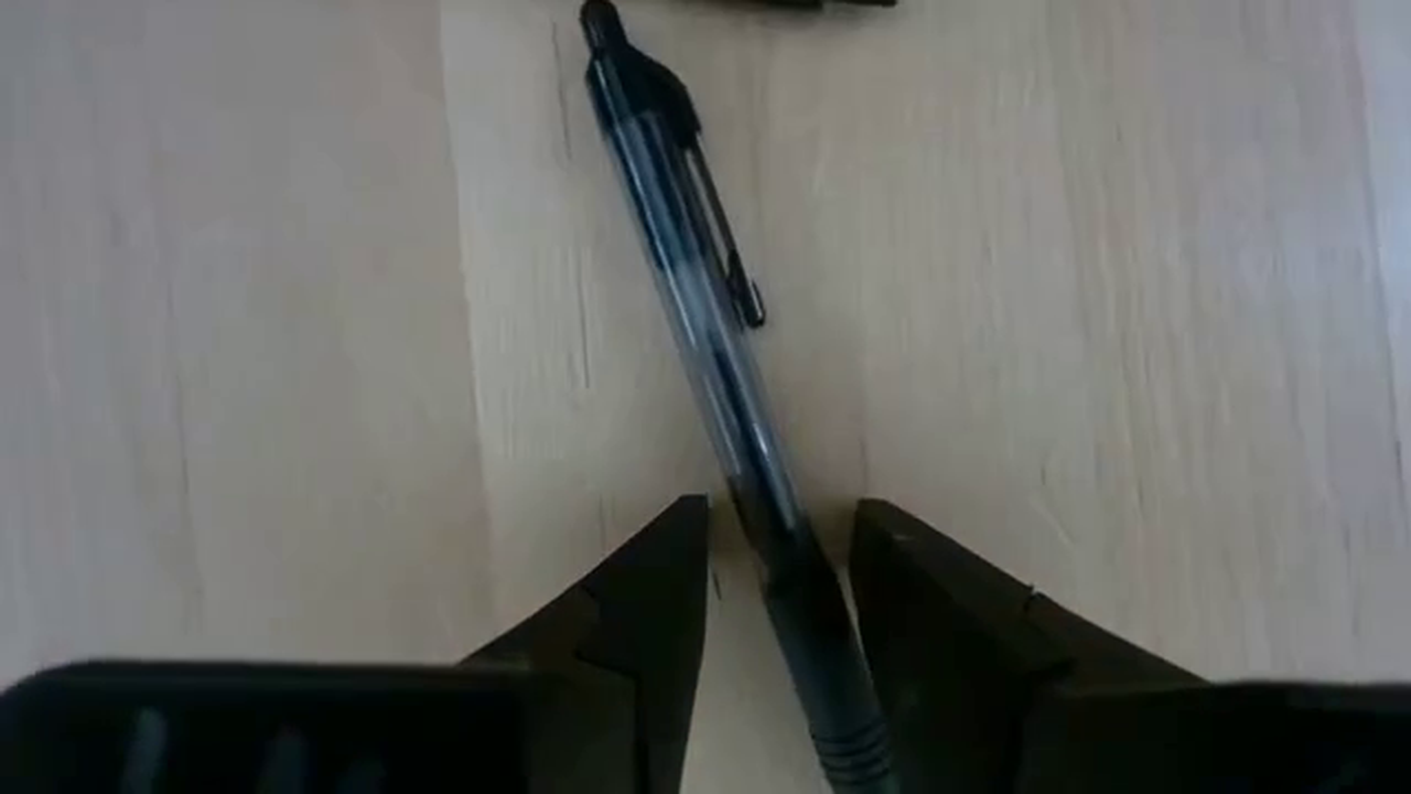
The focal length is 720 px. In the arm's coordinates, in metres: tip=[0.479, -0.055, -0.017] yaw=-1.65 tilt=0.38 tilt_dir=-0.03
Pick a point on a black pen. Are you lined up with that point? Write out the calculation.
Black pen: at (702, 376)
Going straight down, the gripper lands at: (778, 529)
Error right in the image ≈ -0.011 m
Error up in the image ≈ 0.022 m
Image right, in the arm's axes = (cos(yaw), sin(yaw)) = (cos(-1.65), sin(-1.65)) = (-0.079, -0.997)
Image up, in the arm's axes = (-sin(yaw), cos(yaw)) = (0.997, -0.079)
Move = error right × image right + error up × image up = -0.011 × (-0.079, -0.997) + 0.022 × (0.997, -0.079) = (0.023, 0.009) m
New position = tip + move = (0.479, -0.055) + (0.023, 0.009) = (0.502, -0.046) m
Distance to move = √(0.023² + 0.009²) = 0.025 m
Lined up (within 0.02 m)? 0.025 ≥ 0.02, so no
